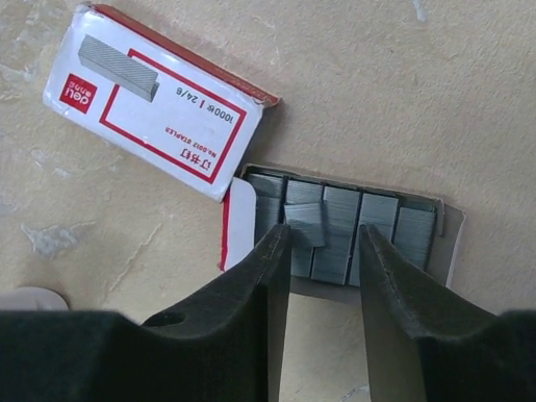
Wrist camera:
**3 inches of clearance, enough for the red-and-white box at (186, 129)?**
Yes

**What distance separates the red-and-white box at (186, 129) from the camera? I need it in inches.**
5.7 inches

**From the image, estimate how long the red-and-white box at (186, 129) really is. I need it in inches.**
2.7 inches

